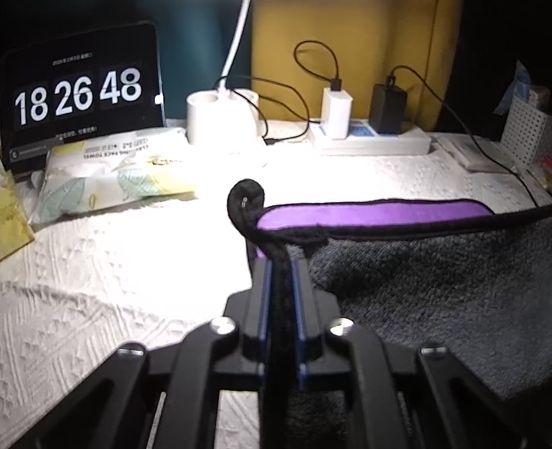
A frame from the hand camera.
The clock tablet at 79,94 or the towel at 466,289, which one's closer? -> The towel
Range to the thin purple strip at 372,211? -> About 0.295m
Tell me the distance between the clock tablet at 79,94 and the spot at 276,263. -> About 0.359m
